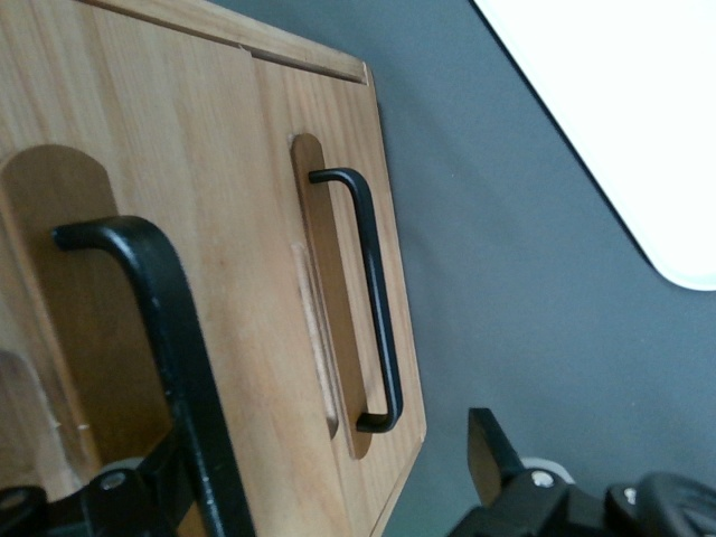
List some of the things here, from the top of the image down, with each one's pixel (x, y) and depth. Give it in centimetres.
white board: [631, 85], 28.0 cm
wooden cabinet: [185, 116], 16.6 cm

